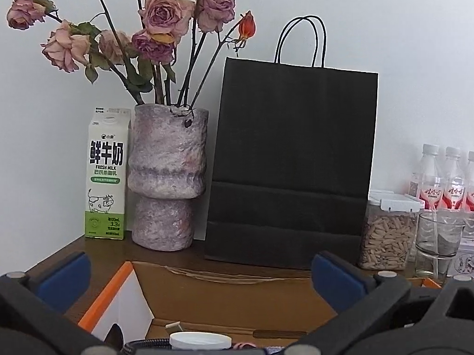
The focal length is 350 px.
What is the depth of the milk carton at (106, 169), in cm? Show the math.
Real size ~ 23.3 cm
Opposite edges: (103, 238), (110, 108)
Apparent size = sqrt((110 - 103)**2 + (238 - 108)**2) = 130 px
Distance from the camera = focal length * real size / apparent size = 350 * 23.3 / 130 = 62.7 cm
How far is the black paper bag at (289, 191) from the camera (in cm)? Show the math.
Real size ~ 32.6 cm
Opposite edges: (281, 266), (303, 66)
Apparent size = sqrt((303 - 281)**2 + (266 - 66)**2) = 201 px
Distance from the camera = focal length * real size / apparent size = 350 * 32.6 / 201 = 56.8 cm
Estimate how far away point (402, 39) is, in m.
0.58
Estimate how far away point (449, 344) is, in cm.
5.2
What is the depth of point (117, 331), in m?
0.25
